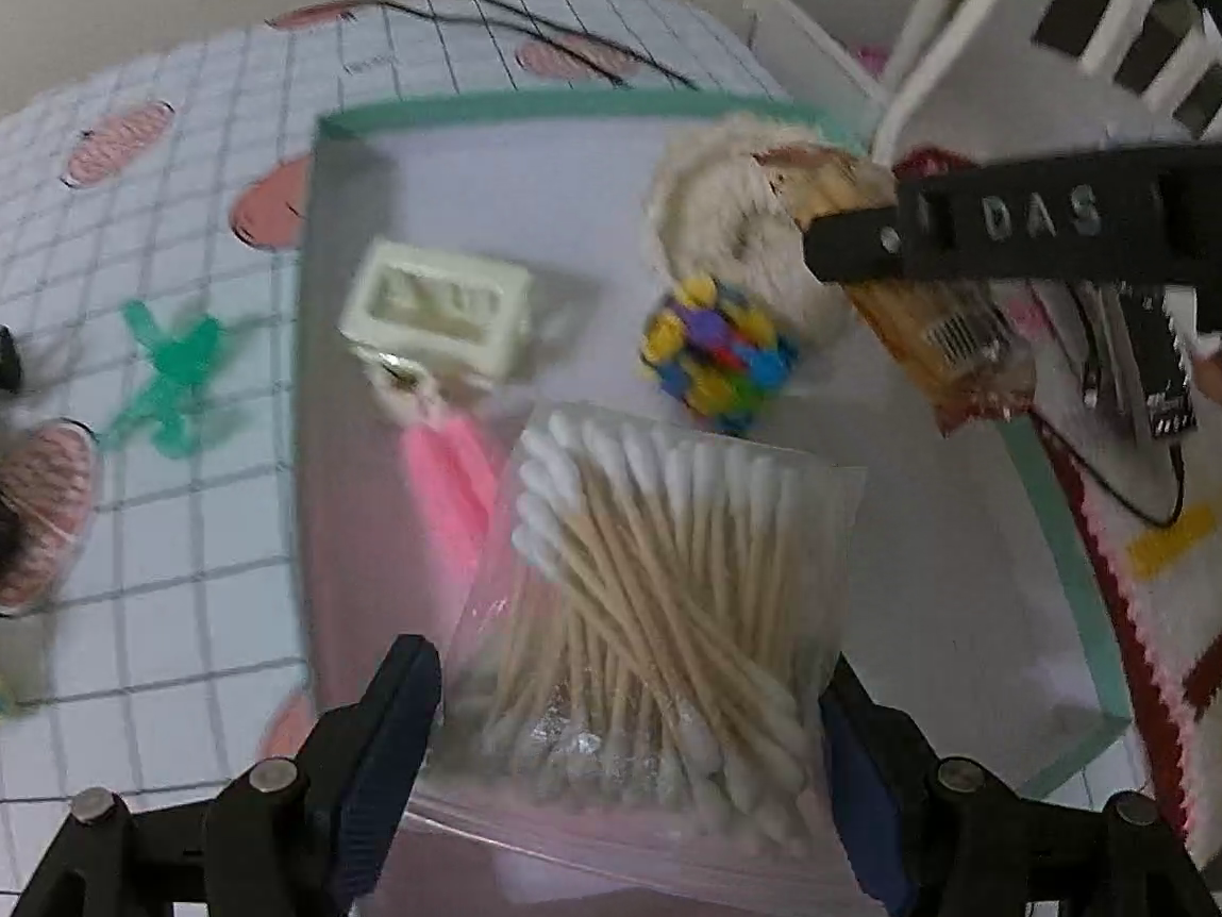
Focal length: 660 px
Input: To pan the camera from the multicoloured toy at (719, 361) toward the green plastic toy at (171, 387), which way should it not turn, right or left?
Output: right
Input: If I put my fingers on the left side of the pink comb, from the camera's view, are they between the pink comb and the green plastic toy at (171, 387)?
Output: yes
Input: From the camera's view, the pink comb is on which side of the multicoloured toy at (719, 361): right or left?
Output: left
